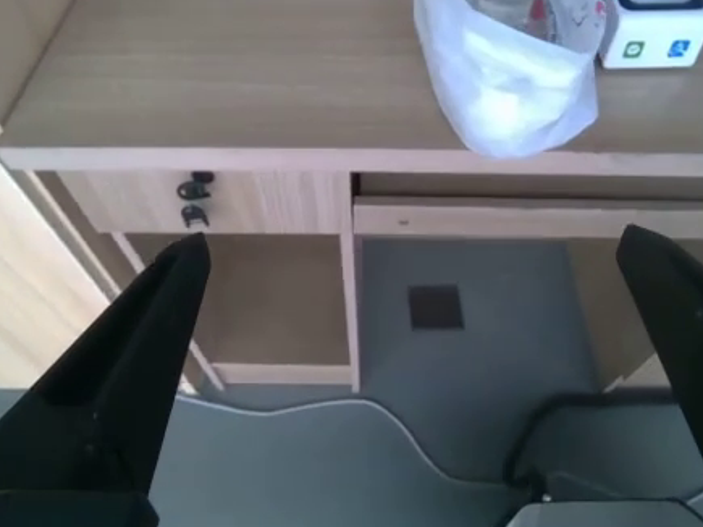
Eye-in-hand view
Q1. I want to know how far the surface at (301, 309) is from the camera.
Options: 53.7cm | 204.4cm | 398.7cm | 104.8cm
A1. 104.8cm

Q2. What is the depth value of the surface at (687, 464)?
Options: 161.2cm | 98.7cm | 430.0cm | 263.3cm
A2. 98.7cm

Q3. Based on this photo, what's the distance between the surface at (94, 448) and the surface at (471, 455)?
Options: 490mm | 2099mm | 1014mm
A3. 1014mm

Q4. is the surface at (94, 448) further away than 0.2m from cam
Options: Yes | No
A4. No

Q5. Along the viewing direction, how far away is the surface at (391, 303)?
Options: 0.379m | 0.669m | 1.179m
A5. 1.179m

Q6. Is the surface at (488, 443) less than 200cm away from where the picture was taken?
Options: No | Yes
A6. Yes

